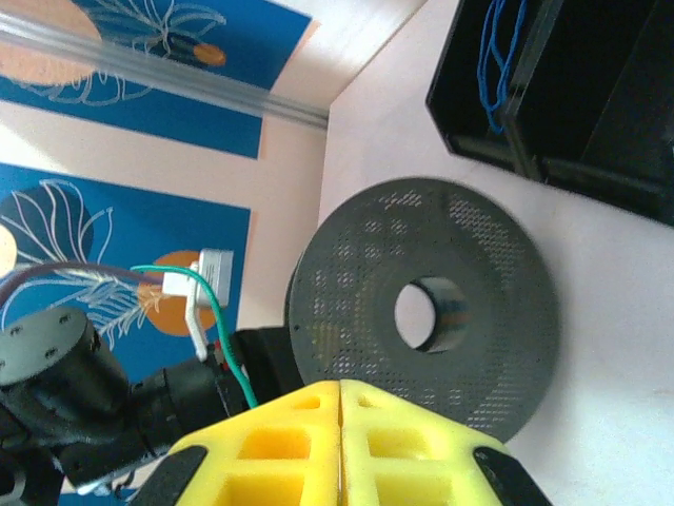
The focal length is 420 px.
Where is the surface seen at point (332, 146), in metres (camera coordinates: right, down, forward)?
(-0.005, -0.221, 0.855)

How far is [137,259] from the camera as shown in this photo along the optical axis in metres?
0.770

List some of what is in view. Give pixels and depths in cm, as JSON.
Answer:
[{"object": "black tray", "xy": [474, 117], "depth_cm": 41.7}]

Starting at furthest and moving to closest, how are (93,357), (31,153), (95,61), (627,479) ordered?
1. (95,61)
2. (31,153)
3. (627,479)
4. (93,357)

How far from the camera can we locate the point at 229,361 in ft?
0.896

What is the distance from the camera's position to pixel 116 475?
10.47 inches

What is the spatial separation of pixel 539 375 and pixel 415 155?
357 mm

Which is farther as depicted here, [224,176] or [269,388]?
[224,176]

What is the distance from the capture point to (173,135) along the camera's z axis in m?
0.821

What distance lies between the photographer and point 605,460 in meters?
0.276

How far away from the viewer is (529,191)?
36.9cm

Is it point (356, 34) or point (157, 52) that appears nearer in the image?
point (356, 34)

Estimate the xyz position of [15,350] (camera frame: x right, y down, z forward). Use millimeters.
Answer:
(-180, 55, 230)

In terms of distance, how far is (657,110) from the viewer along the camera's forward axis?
0.277 metres

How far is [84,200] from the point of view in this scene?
2.449ft

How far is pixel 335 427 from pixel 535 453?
0.327 metres

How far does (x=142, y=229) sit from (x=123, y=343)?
21.2 centimetres

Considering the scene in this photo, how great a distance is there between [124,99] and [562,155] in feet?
2.565
